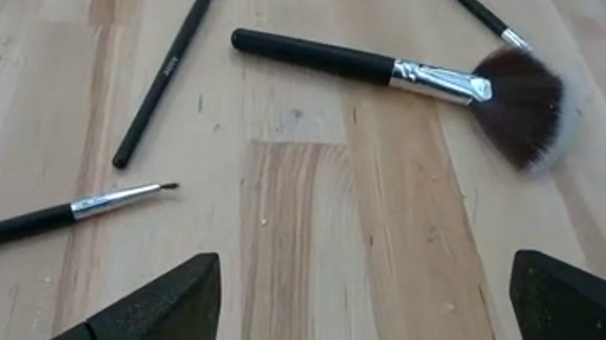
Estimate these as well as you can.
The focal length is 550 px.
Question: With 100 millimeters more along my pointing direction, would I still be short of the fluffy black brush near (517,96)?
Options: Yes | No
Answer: Yes

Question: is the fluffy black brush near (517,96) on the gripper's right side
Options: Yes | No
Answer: Yes

